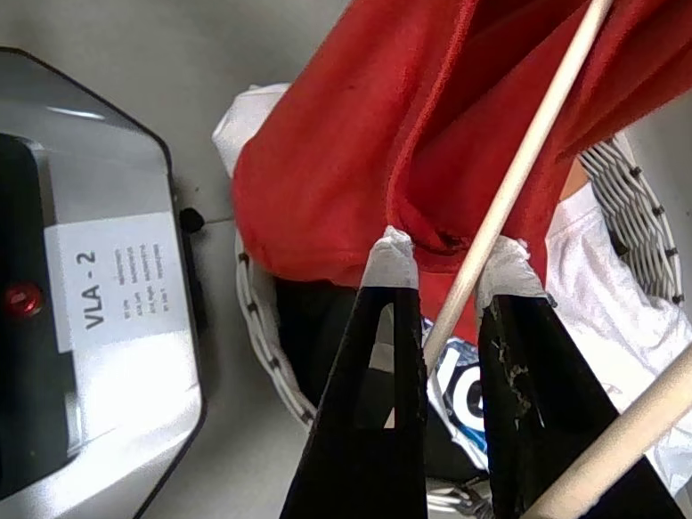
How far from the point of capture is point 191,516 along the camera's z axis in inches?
26.54

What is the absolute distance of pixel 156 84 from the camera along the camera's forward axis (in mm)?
791

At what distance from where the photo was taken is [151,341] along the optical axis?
481mm

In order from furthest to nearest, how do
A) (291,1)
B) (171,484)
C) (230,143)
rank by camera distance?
(291,1) > (171,484) > (230,143)

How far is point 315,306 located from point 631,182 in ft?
0.99

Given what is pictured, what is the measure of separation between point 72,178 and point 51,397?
178 millimetres

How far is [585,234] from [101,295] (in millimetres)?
400

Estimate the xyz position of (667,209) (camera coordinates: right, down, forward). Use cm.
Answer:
(45.0, -7.0, 76.7)

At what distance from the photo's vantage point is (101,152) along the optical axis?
508mm

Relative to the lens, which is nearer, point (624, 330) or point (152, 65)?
point (624, 330)

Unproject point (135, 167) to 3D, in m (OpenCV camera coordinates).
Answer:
(-0.178, -0.079, 0.511)

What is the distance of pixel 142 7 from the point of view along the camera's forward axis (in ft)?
2.65

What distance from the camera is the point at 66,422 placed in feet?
1.51

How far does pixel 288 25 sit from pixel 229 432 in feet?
1.88

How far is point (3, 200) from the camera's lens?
488 mm

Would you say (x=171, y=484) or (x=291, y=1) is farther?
(x=291, y=1)

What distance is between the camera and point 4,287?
0.47 meters

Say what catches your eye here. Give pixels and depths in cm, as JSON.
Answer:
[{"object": "basket", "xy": [639, 219], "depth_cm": 50.1}]
